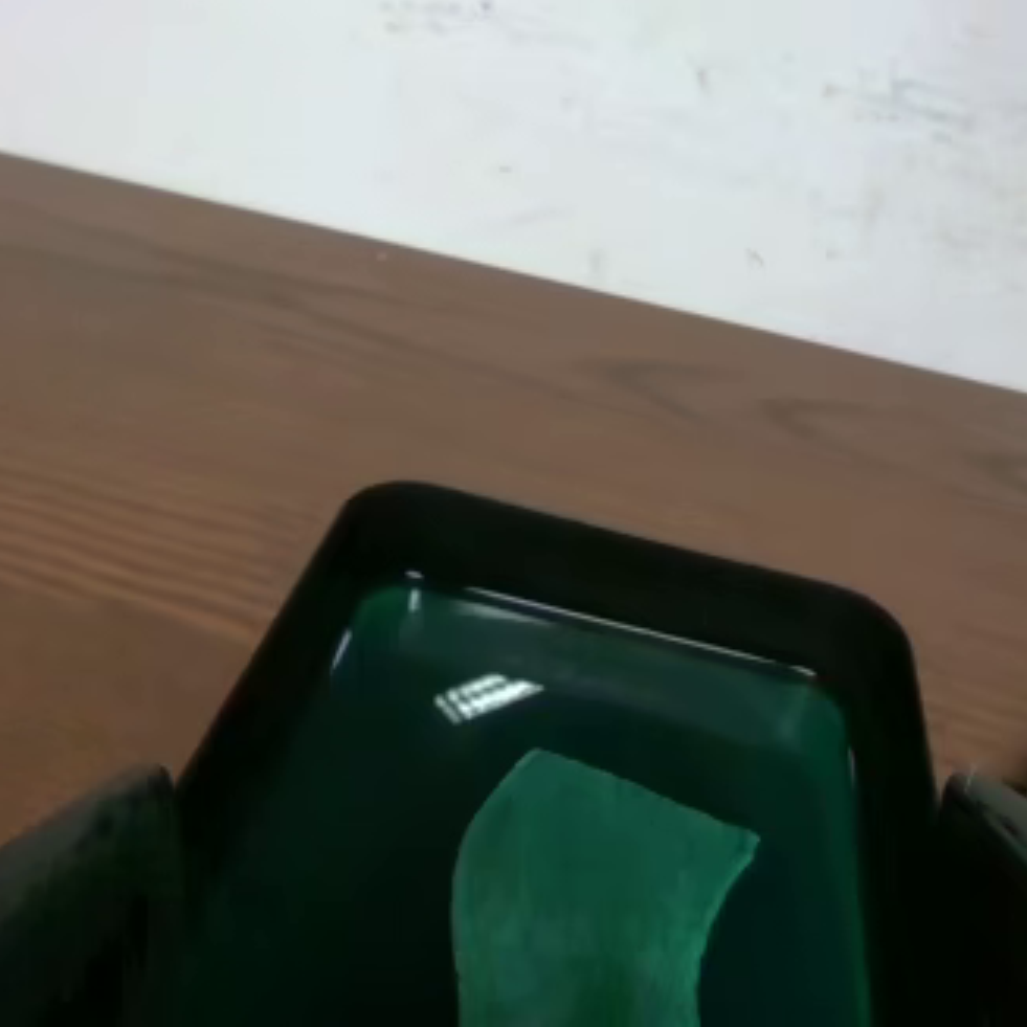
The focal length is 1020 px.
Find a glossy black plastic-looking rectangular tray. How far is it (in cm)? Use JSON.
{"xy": [614, 560], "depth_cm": 35.0}
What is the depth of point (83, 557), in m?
0.350
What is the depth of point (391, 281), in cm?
58.0
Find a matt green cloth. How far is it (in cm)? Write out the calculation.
Location: (598, 887)
Edges: (455, 871), (702, 955)
Size in the image = √((702 - 455)² + (955 - 871)²) = 261 px
Actual size ≈ 6.1 cm
Distance = focal length × actual size / size in the image = 1020 × 6.1 / 261 = 23.8 cm
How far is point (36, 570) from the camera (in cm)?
34.0
